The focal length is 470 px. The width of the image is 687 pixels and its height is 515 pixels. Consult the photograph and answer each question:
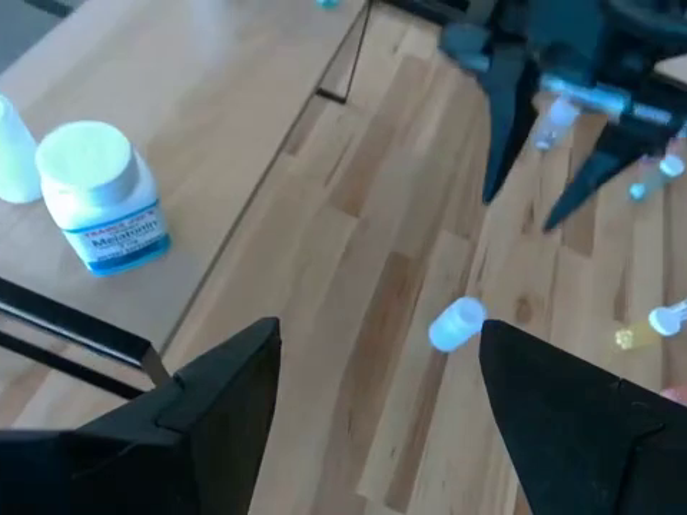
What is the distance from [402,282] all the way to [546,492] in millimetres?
393

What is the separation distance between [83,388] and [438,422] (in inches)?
11.91

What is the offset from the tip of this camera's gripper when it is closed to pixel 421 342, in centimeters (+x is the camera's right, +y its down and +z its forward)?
(6.4, 6.2, 33.6)

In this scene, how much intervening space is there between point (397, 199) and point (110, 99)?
0.300 meters

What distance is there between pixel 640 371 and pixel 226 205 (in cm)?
44.5

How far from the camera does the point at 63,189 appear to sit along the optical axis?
0.205 m

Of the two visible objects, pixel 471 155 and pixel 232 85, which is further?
pixel 471 155

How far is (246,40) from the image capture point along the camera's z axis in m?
0.382

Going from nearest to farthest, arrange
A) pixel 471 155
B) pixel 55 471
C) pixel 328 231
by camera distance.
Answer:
pixel 55 471, pixel 328 231, pixel 471 155

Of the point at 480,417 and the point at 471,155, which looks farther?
the point at 471,155

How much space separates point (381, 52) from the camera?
637 millimetres

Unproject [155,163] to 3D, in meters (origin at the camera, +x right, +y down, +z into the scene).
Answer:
(-0.126, -0.063, 0.312)

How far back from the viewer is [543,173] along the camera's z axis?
0.581m

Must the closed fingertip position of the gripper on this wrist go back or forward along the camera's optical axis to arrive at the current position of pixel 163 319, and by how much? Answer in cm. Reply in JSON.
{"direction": "forward", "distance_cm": 15.5}

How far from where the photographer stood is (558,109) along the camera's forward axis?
561mm

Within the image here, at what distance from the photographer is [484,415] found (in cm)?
42.3

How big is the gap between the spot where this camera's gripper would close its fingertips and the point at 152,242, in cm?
19.6

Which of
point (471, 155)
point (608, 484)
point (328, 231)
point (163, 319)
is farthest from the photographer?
point (471, 155)

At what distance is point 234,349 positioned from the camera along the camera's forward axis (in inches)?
3.36

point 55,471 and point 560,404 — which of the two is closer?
point 55,471

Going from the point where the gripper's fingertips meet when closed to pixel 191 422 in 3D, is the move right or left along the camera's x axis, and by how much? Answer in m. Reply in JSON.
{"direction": "left", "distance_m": 0.031}

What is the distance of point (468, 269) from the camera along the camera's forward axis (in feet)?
1.622

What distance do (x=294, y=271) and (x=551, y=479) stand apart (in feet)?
1.278

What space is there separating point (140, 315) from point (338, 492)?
0.222 meters

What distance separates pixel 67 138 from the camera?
21.1cm

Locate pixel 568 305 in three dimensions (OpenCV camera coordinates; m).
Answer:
(0.243, 0.052, 0.494)

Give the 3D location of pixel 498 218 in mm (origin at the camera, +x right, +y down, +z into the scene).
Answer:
(180, -45, 535)
